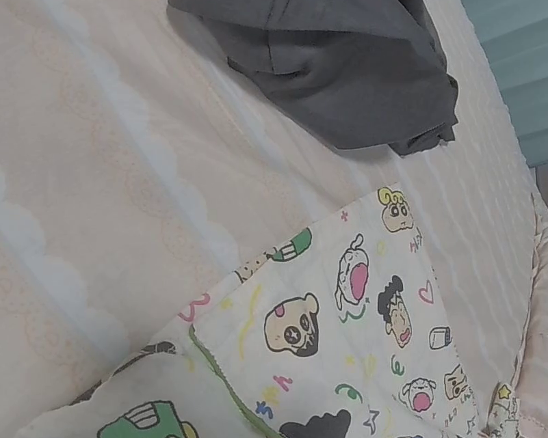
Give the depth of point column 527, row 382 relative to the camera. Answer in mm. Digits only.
481
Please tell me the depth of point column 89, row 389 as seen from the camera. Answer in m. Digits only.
0.133
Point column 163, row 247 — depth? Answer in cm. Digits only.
17.7
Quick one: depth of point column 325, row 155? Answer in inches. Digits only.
10.9
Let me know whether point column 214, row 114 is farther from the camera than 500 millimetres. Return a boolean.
False
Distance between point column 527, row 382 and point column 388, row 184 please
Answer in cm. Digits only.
48.5
